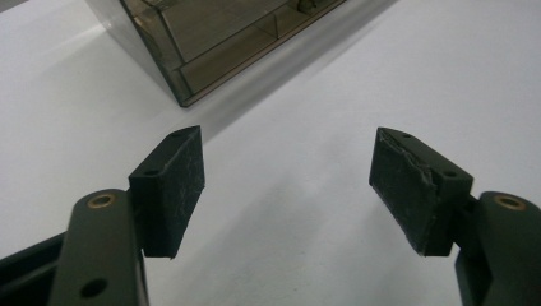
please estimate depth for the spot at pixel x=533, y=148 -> 13.5 centimetres.
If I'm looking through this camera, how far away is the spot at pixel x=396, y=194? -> 9.1 centimetres.
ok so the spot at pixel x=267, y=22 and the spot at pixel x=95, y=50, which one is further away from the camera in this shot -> The spot at pixel x=95, y=50.
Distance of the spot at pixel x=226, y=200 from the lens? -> 13.9 centimetres.
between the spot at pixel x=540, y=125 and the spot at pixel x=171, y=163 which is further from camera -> The spot at pixel x=540, y=125.
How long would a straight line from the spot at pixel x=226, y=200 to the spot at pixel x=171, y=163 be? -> 6.3 centimetres.
